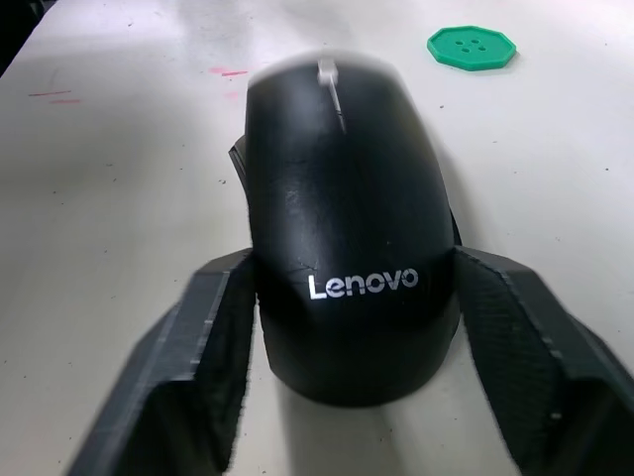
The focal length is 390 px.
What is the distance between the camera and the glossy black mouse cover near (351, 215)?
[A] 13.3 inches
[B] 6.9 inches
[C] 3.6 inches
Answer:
[C]
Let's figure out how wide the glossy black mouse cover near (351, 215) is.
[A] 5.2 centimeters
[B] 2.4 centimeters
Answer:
[A]
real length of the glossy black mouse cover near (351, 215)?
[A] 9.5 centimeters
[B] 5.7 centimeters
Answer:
[A]
